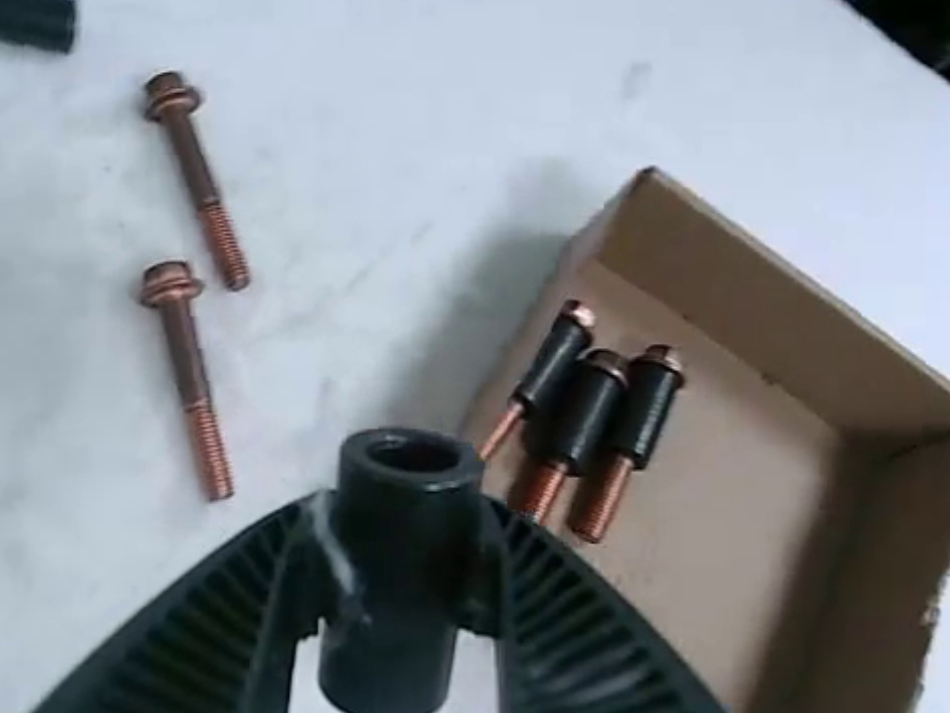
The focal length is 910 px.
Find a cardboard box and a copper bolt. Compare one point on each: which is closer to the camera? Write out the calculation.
Cardboard box: at (787, 536), depth ≈ 34.1 cm
Copper bolt: at (172, 99), depth ≈ 30.2 cm
Compare the depths: 30.2 < 34.1
Closer to the camera: copper bolt
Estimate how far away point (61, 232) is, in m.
0.289
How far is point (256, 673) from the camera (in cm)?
9.9
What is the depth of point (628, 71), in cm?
39.1
